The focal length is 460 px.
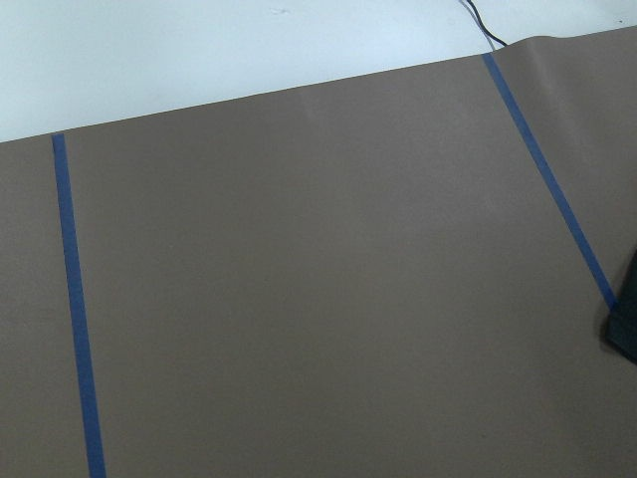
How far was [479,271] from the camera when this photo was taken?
37.5cm

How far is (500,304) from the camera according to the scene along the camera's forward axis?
0.37 m

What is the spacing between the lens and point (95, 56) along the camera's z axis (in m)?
0.54

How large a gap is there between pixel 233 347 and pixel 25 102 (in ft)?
1.27

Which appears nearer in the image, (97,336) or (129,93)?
(97,336)

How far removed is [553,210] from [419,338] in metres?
0.17

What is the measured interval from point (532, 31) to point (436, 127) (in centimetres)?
31.8

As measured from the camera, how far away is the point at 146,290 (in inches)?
13.67

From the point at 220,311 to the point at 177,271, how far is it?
46 mm

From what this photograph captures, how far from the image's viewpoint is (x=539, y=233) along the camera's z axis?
0.39 m

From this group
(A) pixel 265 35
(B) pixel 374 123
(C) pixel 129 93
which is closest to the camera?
(B) pixel 374 123

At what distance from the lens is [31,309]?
33.5cm

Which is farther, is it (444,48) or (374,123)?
(444,48)

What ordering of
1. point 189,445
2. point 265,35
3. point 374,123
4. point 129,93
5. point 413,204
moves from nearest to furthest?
point 189,445 < point 413,204 < point 374,123 < point 129,93 < point 265,35

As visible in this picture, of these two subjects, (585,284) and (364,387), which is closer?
(364,387)

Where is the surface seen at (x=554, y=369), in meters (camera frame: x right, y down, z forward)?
(0.179, 0.097, 0.351)

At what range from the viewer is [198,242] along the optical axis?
1.194 ft

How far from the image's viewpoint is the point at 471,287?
1.212ft

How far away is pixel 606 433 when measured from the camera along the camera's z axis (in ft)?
1.10

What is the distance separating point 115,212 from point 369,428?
9.97 inches

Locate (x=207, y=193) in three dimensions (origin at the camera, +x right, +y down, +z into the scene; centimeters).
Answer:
(-9.1, -3.9, 37.9)

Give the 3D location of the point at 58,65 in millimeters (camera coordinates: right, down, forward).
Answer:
(-298, -202, 527)

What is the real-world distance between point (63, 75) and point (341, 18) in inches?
13.39
